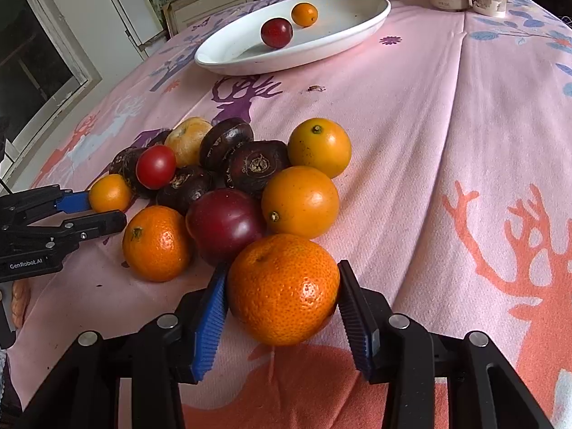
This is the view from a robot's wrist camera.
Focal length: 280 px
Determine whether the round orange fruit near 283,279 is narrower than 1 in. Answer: no
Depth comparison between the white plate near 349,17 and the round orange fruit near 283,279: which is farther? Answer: The white plate, it's more distant.
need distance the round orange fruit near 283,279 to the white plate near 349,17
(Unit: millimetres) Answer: Somewhere around 375 mm.
